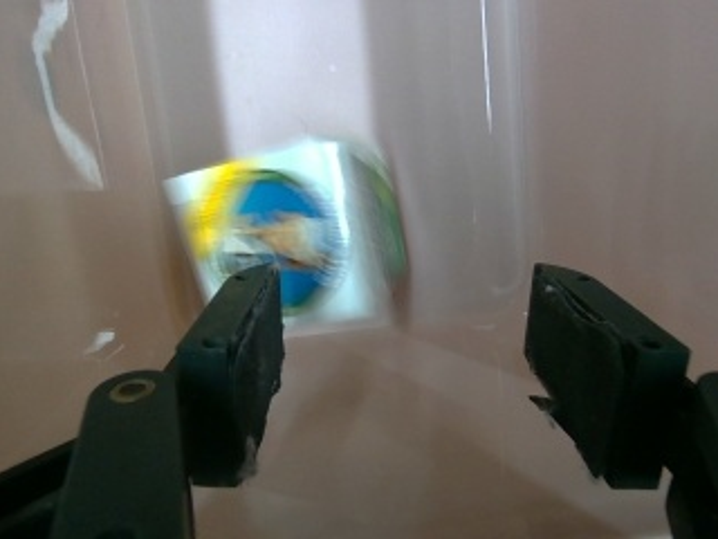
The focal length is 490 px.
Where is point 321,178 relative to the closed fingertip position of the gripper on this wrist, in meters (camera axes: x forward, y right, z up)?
(0.070, -0.024, 0.040)

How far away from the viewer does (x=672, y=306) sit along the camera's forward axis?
212 mm

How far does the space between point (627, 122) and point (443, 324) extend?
0.362 ft

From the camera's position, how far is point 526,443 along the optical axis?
217mm

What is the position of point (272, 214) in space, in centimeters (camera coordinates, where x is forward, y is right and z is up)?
(18.2, -3.2, 2.0)

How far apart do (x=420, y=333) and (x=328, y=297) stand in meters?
0.043

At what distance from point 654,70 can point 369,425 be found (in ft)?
0.610

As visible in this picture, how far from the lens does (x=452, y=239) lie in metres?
0.197

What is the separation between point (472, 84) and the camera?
186mm

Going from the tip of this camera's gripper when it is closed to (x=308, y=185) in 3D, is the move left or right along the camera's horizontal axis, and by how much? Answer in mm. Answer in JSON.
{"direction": "left", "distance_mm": 28}

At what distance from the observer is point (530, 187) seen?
196 mm

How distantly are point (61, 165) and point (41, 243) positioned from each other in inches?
1.25

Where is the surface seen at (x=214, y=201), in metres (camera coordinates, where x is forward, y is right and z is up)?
(0.181, -0.054, 0.025)

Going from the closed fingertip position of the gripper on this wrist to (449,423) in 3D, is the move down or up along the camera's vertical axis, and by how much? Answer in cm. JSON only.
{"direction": "down", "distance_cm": 6.1}

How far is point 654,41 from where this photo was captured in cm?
19.0

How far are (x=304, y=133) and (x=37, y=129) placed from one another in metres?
0.099

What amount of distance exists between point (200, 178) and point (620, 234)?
0.561 feet

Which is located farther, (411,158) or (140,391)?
(411,158)

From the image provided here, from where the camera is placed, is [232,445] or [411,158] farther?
[411,158]

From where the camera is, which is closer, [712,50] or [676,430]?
[676,430]

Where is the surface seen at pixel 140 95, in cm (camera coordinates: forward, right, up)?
(18.0, -8.1, 6.4)

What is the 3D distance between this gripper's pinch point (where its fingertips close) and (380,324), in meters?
0.092

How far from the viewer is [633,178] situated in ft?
0.653

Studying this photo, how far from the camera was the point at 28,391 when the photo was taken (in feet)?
0.648

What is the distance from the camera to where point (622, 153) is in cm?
19.7
